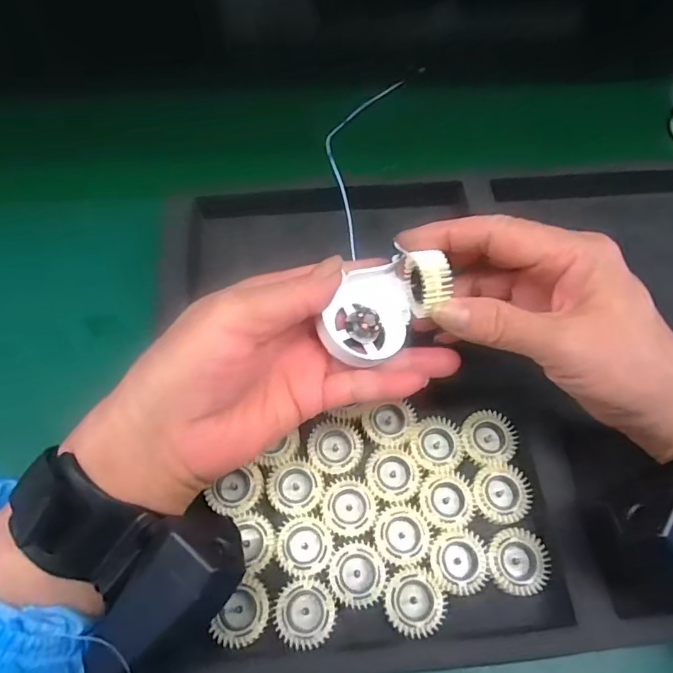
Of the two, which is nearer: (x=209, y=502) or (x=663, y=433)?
(x=663, y=433)

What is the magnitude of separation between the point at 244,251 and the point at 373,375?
0.563 feet

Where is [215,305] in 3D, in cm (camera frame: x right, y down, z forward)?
(-4.9, -1.2, 20.2)

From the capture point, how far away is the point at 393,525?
27.7 cm

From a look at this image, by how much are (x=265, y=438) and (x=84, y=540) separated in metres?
0.079

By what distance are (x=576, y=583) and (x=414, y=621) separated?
0.269ft

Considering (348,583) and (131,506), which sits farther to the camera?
(348,583)

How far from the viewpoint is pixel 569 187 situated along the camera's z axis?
43.0cm

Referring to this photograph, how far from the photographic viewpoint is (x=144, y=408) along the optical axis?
0.198m

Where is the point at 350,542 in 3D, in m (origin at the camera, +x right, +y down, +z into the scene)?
(0.008, 0.110, 0.268)

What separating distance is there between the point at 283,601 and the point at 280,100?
506 millimetres

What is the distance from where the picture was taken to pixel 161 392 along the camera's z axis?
197mm

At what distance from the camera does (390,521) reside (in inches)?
10.79

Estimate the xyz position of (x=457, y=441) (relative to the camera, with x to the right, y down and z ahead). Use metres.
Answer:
(0.071, 0.062, 0.296)

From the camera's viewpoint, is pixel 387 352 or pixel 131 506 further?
pixel 387 352

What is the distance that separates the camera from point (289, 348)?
0.795 feet

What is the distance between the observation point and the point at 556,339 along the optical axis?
0.691 ft

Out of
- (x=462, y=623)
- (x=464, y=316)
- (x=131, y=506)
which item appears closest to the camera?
(x=131, y=506)

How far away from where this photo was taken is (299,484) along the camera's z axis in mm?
283

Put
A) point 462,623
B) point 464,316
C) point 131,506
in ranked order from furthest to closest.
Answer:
point 462,623 > point 464,316 > point 131,506

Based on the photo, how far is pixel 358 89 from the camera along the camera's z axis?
22.46 inches

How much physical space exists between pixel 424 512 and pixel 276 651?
0.101m

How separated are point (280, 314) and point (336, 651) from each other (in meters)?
0.175
